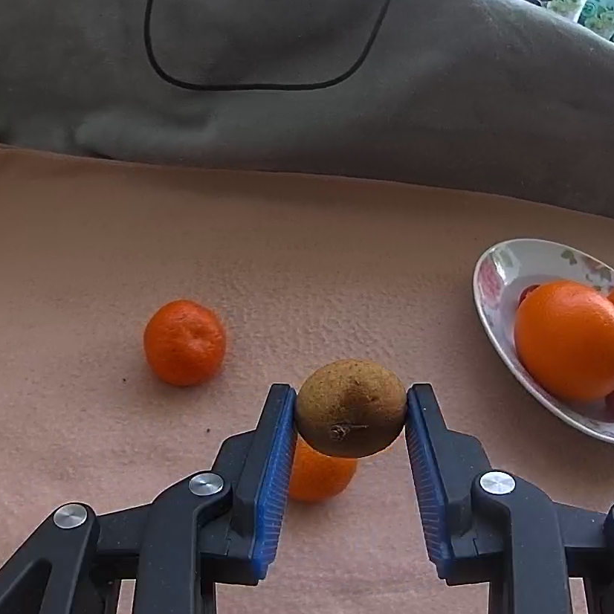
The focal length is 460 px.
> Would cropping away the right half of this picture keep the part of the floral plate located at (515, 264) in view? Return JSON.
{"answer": "no"}
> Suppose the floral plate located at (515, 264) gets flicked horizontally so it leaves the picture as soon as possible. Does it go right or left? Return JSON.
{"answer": "right"}
